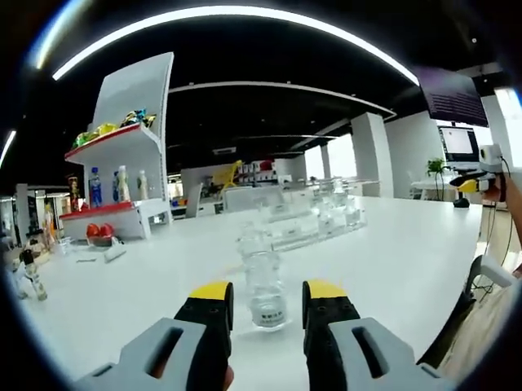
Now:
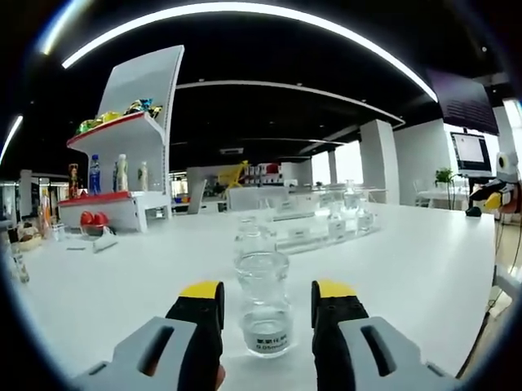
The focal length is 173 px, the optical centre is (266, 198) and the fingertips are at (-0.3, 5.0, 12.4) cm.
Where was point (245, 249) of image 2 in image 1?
[246, 250]
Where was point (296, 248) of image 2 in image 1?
[290, 245]
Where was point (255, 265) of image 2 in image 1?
[255, 261]
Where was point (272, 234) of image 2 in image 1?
[268, 234]
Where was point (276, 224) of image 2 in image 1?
[271, 225]
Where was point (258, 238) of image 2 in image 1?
[257, 241]
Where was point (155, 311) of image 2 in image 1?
[163, 311]
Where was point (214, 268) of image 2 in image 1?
[220, 267]
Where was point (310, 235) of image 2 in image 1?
[301, 233]
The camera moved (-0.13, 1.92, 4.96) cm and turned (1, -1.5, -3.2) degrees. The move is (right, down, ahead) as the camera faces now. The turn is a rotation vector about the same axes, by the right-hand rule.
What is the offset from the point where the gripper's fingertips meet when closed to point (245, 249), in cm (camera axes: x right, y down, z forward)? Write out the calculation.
In image 1: (246, 250)
Lens distortion: small
Without the rotation = (246, 250) rotated by (-1, 1.5, 3.2) degrees = (248, 252)
Shift in x = 248 - 245 = 3 px, too small to triangulate
Estimated depth ≈ 20.7 cm
Right of the camera ≈ -2.5 cm
Down from the camera ≈ 6.4 cm
Offset = (right, down, depth) - fingertips = (-2.5, 6.4, 20.7) - (-0.3, 5.0, 12.4) = (-2.2, 1.4, 8.3) cm
Between the fingers? no
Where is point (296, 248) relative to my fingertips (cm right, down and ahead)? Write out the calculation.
In image 1: (290, 245)
Lens distortion: small
Without the rotation = (290, 245) rotated by (-1, 1.5, 3.2) degrees = (292, 250)
Shift in x = 292 - 296 = -4 px, too small to triangulate
Estimated depth ≈ 35.6 cm
Right of the camera ≈ 6.4 cm
Down from the camera ≈ 10.7 cm
Offset = (right, down, depth) - fingertips = (6.4, 10.7, 35.6) - (-0.3, 5.0, 12.4) = (6.7, 5.7, 23.2) cm
Between the fingers? no
